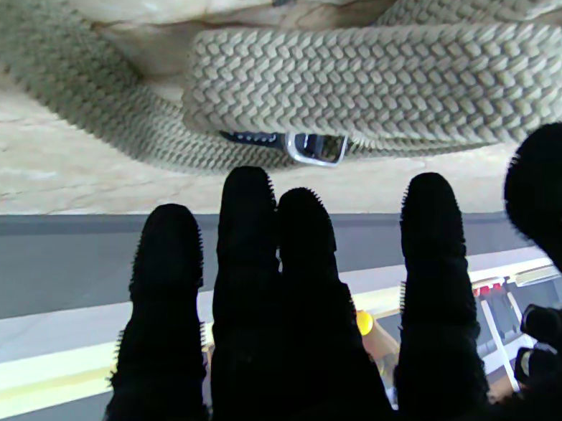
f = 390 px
The spot at [250, 295] or the silver buckle at [317, 148], which one's closer? -> the spot at [250, 295]
The spot at [6, 171] or the spot at [57, 332], which one's closer? -> the spot at [6, 171]
The spot at [214, 91] or the spot at [105, 394], which one's closer? -> the spot at [214, 91]
The spot at [158, 298] or the spot at [209, 218], which one's closer? -> the spot at [158, 298]
I'm wondering how far the silver buckle at [317, 148] is from the spot at [209, 218]. -> about 292 mm
